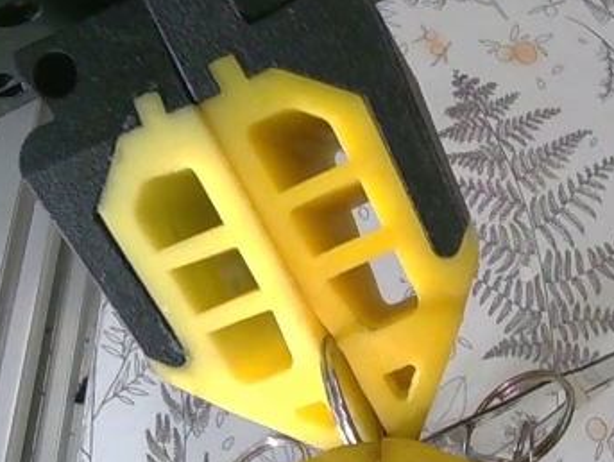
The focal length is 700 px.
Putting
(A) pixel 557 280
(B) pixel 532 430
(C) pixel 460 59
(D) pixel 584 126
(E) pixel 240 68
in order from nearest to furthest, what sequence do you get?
(E) pixel 240 68 < (B) pixel 532 430 < (A) pixel 557 280 < (D) pixel 584 126 < (C) pixel 460 59

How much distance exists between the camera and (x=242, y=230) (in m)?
0.098

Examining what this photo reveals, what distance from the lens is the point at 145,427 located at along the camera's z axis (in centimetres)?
28.7

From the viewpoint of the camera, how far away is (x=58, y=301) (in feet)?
1.054

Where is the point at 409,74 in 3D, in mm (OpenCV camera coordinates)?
(14, -21, 93)

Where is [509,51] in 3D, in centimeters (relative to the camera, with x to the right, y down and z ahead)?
(10.1, -9.0, 33.8)

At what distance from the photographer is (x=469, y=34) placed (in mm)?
345

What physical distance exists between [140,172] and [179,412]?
0.682 ft

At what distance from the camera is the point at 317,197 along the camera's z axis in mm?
96

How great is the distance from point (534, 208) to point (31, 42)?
24.5 centimetres

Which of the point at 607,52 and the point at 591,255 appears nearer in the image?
the point at 591,255

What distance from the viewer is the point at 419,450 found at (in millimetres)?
85

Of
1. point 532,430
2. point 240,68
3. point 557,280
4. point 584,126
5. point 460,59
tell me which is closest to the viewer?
point 240,68

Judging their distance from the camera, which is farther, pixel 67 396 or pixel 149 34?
pixel 67 396

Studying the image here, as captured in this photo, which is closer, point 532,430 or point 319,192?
point 319,192

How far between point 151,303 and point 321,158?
3.3cm

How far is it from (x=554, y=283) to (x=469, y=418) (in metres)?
0.069

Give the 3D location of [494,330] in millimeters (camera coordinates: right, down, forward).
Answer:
(78, 41, 285)

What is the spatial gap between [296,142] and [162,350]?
0.037 meters

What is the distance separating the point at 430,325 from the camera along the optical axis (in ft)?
0.331

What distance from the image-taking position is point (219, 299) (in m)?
0.107

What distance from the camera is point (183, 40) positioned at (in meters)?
0.092

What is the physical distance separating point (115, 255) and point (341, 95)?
39 mm
